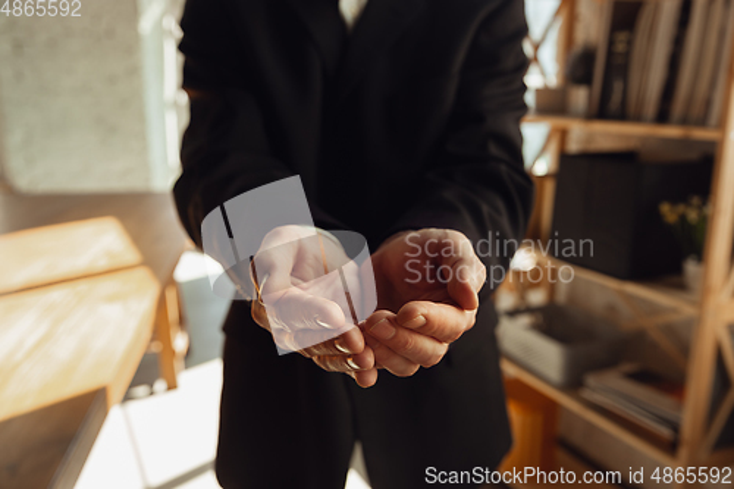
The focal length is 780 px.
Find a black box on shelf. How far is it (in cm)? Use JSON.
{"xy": [621, 212], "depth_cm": 154.4}
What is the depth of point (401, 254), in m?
0.893
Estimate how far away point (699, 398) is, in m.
1.461
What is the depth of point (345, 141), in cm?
102.3
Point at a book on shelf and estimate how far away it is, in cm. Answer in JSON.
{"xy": [637, 397], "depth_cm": 159.5}
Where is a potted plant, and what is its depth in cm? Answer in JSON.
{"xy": [689, 235], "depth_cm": 151.7}
